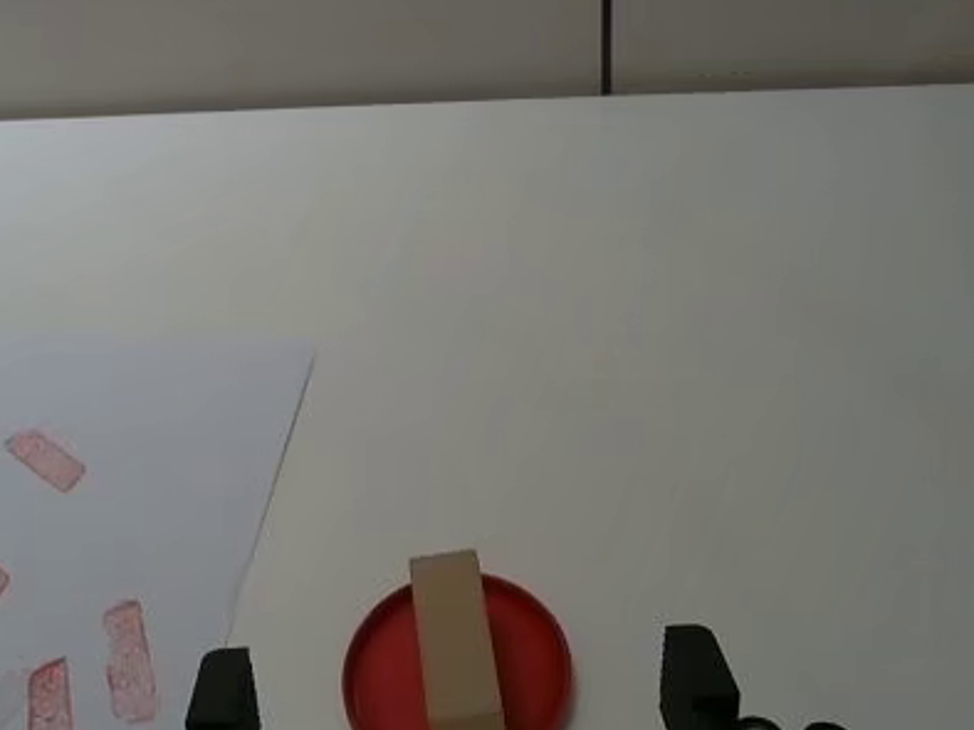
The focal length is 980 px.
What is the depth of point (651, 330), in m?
0.362
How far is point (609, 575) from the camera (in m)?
0.295
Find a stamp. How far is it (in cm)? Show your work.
Location: (456, 657)
Opposite edges: (421, 664), (492, 653)
Apparent size = sqrt((492 - 421)^2 + (664 - 653)^2) = 72 px
Actual size ≈ 1.7 cm
Distance = focal length * actual size / apparent size = 980 * 1.7 / 72 = 23.1 cm
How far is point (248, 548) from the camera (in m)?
0.316
